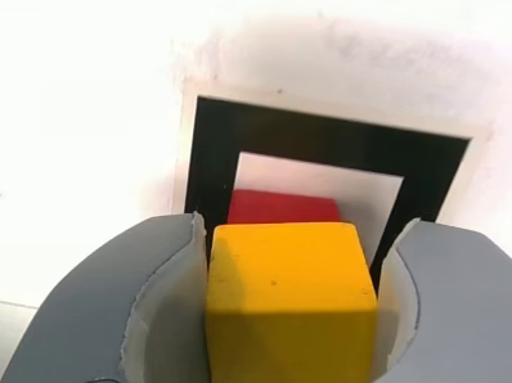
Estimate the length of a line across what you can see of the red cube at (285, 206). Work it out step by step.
Actual span ≈ 4.0 cm
Edges: (230, 206), (337, 206)
Span in the image = 337 - 230 = 107 px
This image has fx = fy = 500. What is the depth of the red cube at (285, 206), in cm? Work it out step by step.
Distance = focal length * actual span / span in the image = 500 * 4.0 / 107 = 18.7 cm
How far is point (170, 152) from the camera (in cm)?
18.9
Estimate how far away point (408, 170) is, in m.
0.184
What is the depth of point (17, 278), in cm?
23.0
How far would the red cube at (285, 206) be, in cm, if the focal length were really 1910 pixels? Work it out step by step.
Distance = focal length * actual span / span in the image = 1910 * 4.0 / 107 = 71.4 cm
